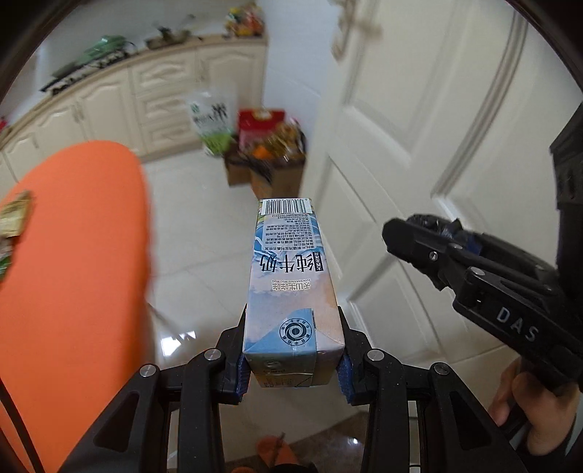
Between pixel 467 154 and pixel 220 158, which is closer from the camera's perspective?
pixel 467 154

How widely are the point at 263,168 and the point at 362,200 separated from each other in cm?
63.9

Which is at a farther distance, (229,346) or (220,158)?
(220,158)

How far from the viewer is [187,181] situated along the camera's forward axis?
1274 millimetres

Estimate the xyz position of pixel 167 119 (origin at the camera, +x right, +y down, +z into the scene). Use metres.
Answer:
(-0.820, -0.878, 1.195)

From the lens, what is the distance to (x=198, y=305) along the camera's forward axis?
34.50 inches

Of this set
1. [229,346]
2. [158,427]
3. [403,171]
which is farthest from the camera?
[403,171]

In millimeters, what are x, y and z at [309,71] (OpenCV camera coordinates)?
(81, -836, 836)

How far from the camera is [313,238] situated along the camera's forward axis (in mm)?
115

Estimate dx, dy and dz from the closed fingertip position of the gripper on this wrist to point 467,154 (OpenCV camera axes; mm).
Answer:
(243, -172, 106)

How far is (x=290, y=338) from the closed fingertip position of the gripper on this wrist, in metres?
0.05

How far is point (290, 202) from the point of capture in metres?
0.13

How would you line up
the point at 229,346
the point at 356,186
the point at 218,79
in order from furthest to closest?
the point at 218,79 → the point at 356,186 → the point at 229,346

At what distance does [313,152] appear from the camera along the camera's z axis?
2.482ft

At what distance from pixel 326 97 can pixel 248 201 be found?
767 mm

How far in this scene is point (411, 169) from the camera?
36.2cm

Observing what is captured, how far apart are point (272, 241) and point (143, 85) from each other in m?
1.57

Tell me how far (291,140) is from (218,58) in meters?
0.78

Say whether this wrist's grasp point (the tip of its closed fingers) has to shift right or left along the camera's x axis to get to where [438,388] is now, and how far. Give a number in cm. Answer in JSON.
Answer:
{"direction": "right", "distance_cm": 4.8}

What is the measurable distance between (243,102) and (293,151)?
27.58 inches

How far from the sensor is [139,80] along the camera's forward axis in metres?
0.88

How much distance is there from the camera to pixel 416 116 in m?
0.31

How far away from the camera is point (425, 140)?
12.12 inches

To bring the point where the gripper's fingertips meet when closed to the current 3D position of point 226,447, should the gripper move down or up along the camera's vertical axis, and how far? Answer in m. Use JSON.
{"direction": "down", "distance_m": 0.631}

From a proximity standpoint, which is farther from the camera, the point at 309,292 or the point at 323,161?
the point at 323,161

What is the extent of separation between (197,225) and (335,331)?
114.4 centimetres

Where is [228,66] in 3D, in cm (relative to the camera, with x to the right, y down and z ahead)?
(-39.0, -114.2, 105.5)
